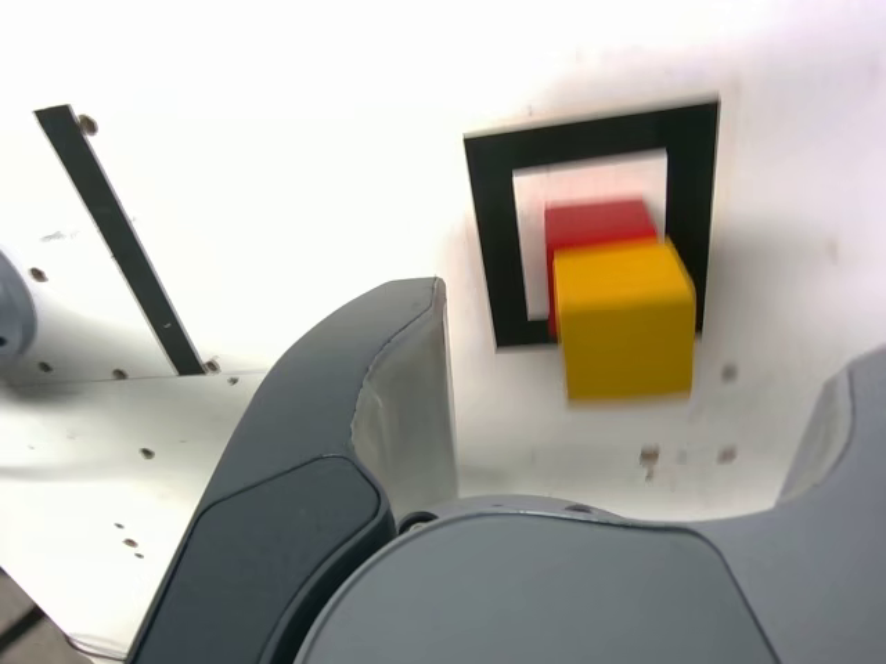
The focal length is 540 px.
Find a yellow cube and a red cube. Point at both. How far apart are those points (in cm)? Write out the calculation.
Yellow cube: at (626, 293), depth: about 16.9 cm
Red cube: at (573, 224), depth: about 21.0 cm
Offset in the image plane: about 3.1 cm
Depth offset = 21.0 - 16.9 = 4.1 cm
Total distance = sqrt(offset in the image plane^2 + depth offset^2) = sqrt(3.1^2 + 4.1^2) = 5.1 cm
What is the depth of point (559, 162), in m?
0.221
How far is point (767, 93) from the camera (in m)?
0.196
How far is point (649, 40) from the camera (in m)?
0.193
